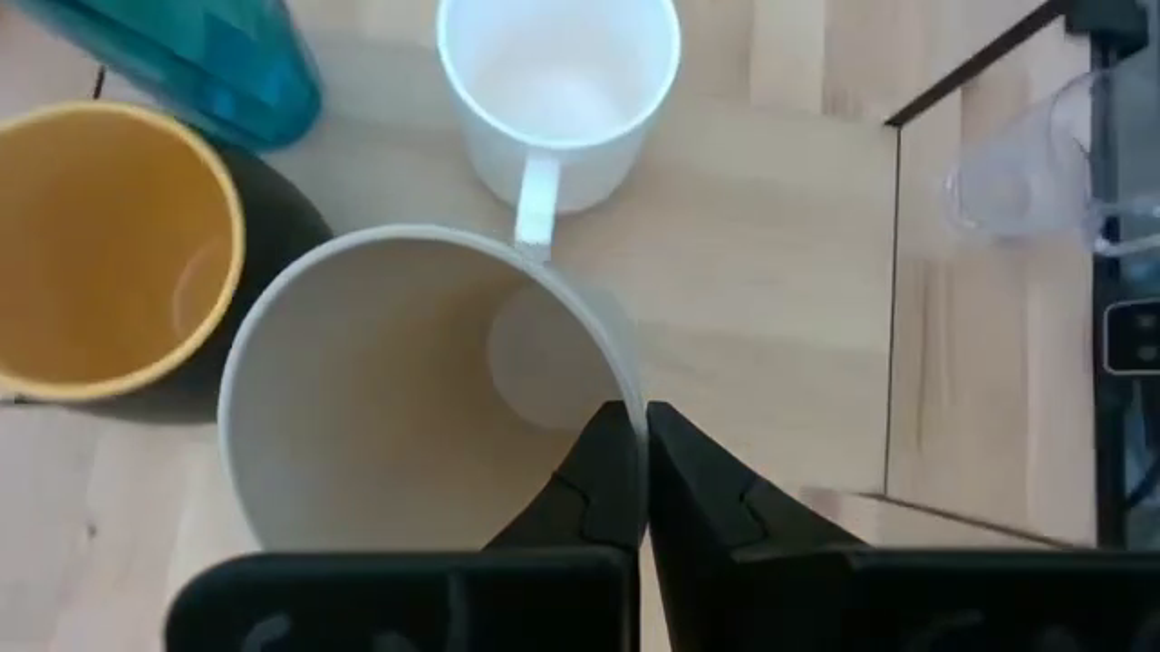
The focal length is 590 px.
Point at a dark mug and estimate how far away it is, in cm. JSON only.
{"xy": [154, 225], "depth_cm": 22.4}
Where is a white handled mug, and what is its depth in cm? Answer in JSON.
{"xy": [428, 363], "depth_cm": 15.0}
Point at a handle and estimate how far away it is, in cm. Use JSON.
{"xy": [541, 171], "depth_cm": 21.4}
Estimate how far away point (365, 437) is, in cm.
13.2
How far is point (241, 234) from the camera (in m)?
0.170
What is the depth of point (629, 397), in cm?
9.7
